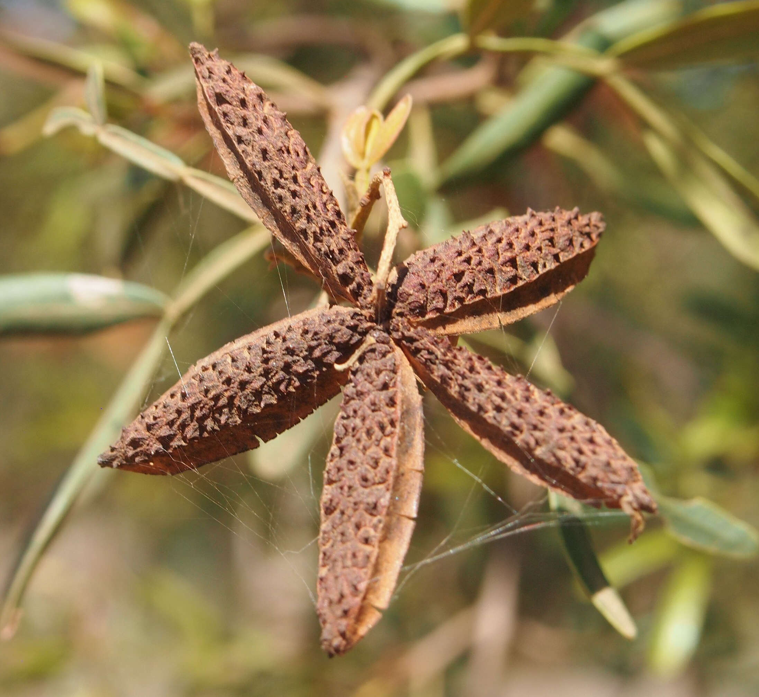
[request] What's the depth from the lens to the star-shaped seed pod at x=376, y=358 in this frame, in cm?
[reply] 9.1 centimeters
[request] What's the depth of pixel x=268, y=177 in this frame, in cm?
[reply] 9.1 centimeters
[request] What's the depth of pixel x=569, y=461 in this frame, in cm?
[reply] 8.6 centimeters
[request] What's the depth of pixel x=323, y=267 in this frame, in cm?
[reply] 9.3 centimeters
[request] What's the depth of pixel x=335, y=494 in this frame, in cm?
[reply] 8.8 centimeters
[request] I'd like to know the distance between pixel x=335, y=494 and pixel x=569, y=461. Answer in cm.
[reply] 2.1 centimeters
